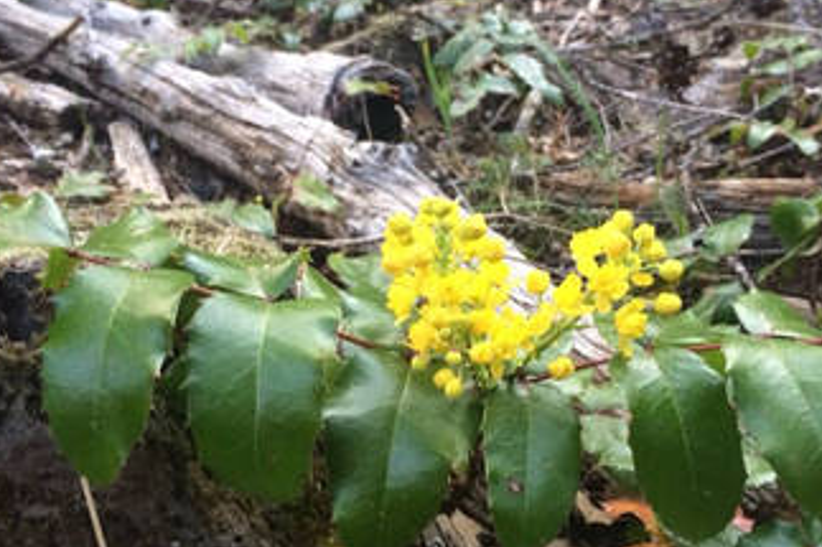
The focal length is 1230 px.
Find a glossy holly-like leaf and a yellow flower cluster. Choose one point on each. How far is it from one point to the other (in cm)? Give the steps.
Glossy holly-like leaf: at (108, 362), depth ≈ 32.1 cm
Yellow flower cluster: at (482, 291), depth ≈ 34.4 cm
Difference in the image plane ≈ 10.1 cm
Depth difference = 34.4 - 32.1 = 2.3 cm
Total distance = sqrt(difference in the image plane^2 + depth difference^2) = sqrt(10.1^2 + 2.3^2) = 10.4 cm
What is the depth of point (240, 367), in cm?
32.5
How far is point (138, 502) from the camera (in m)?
0.363
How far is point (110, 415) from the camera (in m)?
0.318
